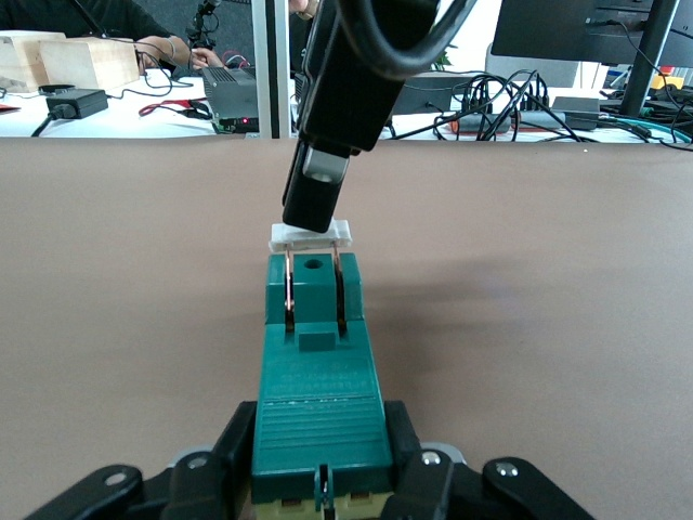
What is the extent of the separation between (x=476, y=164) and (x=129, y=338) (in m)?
0.421

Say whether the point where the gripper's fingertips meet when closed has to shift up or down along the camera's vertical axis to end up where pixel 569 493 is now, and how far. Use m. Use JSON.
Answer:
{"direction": "down", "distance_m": 0.018}

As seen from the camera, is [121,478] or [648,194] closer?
[121,478]

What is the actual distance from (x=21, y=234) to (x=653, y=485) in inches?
15.32

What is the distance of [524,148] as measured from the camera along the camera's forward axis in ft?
1.872

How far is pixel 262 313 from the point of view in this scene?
0.754 ft

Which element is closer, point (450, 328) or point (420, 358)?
point (420, 358)

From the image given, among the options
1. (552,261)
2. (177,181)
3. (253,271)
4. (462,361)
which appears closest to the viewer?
(462,361)

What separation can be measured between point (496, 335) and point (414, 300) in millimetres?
50

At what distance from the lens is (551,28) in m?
0.774

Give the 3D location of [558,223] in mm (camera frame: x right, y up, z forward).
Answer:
(176, 35, 353)

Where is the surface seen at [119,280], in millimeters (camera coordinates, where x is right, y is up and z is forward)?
(-139, -9, 252)

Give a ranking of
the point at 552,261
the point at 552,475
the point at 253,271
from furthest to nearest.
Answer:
the point at 552,261 → the point at 253,271 → the point at 552,475

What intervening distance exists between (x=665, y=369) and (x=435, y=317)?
113 millimetres

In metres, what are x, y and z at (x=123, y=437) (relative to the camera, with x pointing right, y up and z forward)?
(-0.086, -0.066, 0.159)

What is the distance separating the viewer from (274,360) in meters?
0.154

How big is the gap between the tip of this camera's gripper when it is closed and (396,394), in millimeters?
37

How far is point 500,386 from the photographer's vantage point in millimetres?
190

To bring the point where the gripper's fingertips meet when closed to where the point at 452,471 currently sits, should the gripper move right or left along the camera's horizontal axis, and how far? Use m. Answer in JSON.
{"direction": "right", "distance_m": 0.038}

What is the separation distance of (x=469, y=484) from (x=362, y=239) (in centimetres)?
21.7

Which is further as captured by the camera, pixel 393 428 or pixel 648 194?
pixel 648 194

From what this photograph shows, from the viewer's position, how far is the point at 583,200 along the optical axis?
15.86 inches

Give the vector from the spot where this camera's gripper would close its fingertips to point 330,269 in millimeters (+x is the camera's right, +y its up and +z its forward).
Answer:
(2, 60, 18)

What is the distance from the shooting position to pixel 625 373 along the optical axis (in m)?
0.200

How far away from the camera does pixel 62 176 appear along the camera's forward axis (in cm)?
40.6

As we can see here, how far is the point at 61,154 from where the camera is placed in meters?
0.464

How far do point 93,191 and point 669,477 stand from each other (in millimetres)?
436
